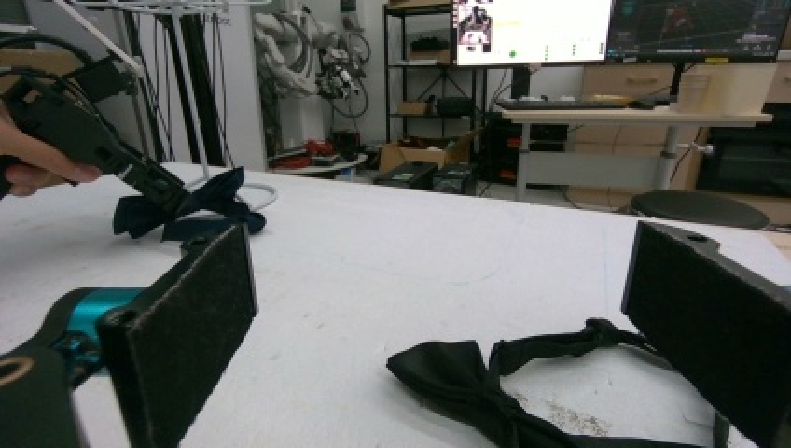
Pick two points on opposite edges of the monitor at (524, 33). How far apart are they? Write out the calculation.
True size: about 58.4 cm
Endpoints: (454, 33), (607, 33)
Size in the image = 607 - 454 = 153 px
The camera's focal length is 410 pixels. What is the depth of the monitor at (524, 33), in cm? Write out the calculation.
Distance from the camera = focal length * true size / size in the image = 410 * 58.4 / 153 = 156.5 cm
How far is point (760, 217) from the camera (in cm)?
102.2
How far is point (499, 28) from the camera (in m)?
1.604
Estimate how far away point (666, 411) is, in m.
0.168
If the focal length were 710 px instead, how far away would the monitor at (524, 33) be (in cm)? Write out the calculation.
Distance from the camera = focal length * true size / size in the image = 710 * 58.4 / 153 = 271.0 cm
